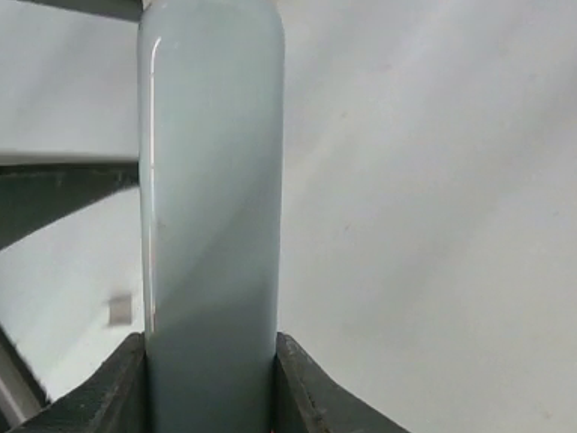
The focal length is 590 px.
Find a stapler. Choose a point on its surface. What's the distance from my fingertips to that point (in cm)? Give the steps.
Where the fingertips would meet: pixel (208, 349), depth ≈ 14.9 cm
Stapler: pixel (210, 187), depth ≈ 12.4 cm
Forward = object depth - fingertip depth = 12.4 - 14.9 = -2.5 cm
Right of the fingertips ≈ 0.1 cm
Down from the fingertips ≈ -3.7 cm
Total distance = √(forward² + right² + down²) = √((-2.5)² + 0.1² + (-3.7)²) = 4.5 cm
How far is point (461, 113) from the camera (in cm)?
25.3
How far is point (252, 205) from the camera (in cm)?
12.4
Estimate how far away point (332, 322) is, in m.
0.261
